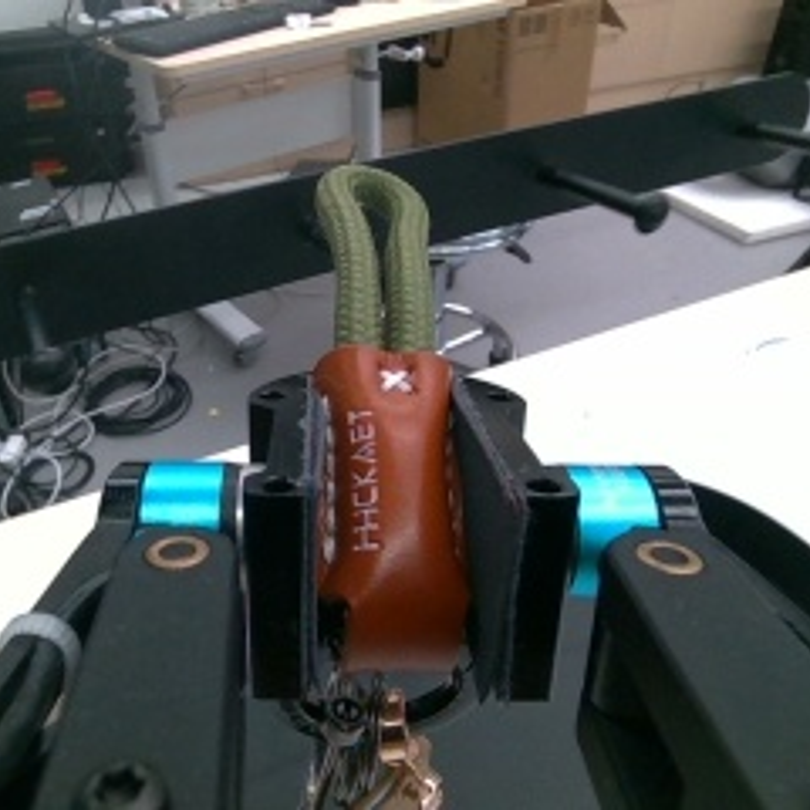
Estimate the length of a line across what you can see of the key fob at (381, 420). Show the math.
True size ≈ 1.6 cm
Edge pixels: (329, 421), (451, 419)
Size in pixels = sqrt((451 - 329)^2 + (421 - 419)^2) = 122 px
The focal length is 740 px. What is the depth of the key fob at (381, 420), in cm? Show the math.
Distance = focal length * true size / size in pixels = 740 * 1.6 / 122 = 9.7 cm
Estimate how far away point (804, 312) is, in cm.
49.3
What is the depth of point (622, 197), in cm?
16.7
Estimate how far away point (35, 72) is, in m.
2.353
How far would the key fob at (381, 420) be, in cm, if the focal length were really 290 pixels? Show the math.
Distance = focal length * true size / size in pixels = 290 * 1.6 / 122 = 3.8 cm
